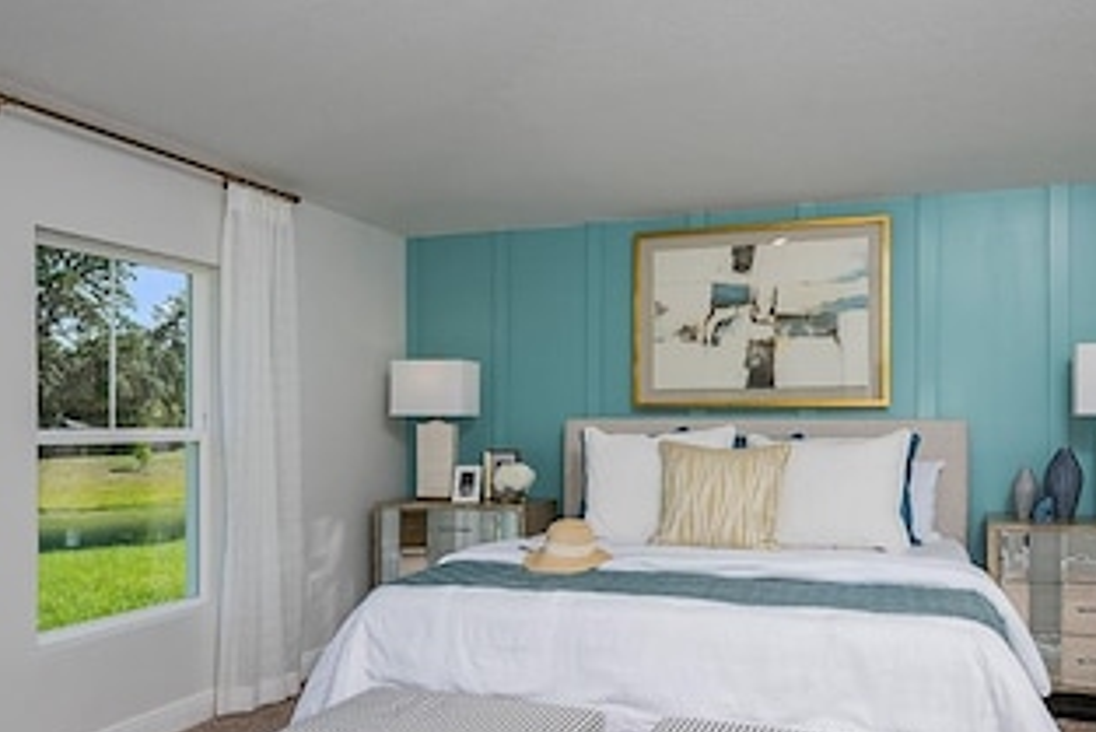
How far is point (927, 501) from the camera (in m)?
3.90
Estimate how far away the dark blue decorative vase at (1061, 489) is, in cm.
395.7
